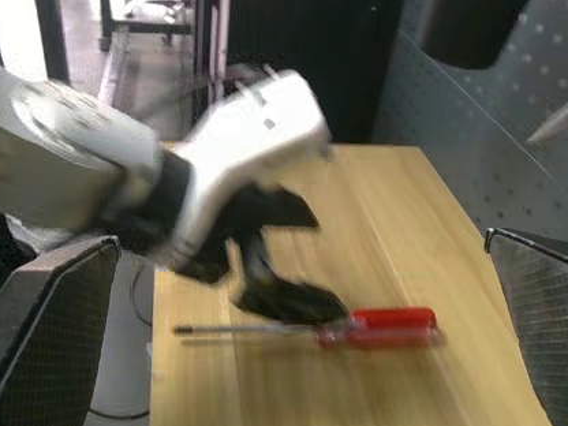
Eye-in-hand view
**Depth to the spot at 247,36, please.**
Close to 776 mm.

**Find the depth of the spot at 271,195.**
Maybe 299 mm.

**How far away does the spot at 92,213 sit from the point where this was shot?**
Around 254 mm.

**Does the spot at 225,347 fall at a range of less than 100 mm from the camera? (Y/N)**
N

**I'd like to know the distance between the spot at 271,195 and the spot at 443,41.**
I get 172 mm.

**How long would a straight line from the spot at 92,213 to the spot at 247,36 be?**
Approximately 583 mm.

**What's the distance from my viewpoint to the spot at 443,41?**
Estimated at 369 mm.

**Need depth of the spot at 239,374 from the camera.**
Somewhere near 326 mm.

